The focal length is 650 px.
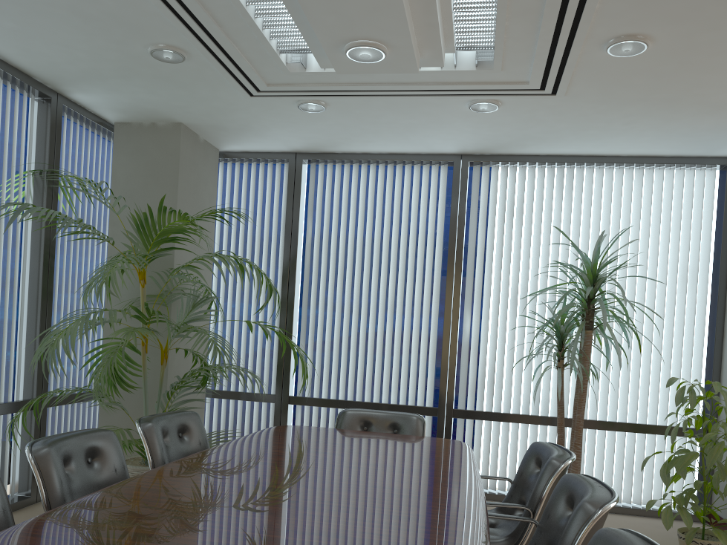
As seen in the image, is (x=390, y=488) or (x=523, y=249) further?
(x=523, y=249)

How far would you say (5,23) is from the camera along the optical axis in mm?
3864

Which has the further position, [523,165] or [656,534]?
[523,165]

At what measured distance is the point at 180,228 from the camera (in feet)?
14.7

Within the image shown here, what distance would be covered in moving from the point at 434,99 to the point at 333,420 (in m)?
3.01

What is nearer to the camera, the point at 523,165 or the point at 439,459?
the point at 439,459

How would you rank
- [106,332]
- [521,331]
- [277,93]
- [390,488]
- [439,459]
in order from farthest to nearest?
[521,331], [106,332], [277,93], [439,459], [390,488]

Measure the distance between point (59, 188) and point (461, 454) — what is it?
3.73 m

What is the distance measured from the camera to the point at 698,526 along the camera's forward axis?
5.19 meters

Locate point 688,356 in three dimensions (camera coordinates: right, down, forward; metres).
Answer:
(2.77, 0.71, 5.55)

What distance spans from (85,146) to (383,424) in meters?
3.38

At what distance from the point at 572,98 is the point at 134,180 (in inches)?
137

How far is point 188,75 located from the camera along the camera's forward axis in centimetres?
448

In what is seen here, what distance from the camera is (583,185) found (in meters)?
5.89

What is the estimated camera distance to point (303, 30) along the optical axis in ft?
11.5

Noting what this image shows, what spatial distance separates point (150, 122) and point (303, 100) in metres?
1.52

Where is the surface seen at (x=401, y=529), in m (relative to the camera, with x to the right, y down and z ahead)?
(0.13, 0.88, 2.16)

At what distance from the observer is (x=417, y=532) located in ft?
7.05

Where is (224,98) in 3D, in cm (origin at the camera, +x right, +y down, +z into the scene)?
(-100, -125, 488)

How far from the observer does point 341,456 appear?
11.2 feet

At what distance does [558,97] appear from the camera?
4.45 meters

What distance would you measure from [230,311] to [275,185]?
1279 millimetres

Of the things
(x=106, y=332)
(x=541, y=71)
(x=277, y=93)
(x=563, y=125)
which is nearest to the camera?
(x=541, y=71)
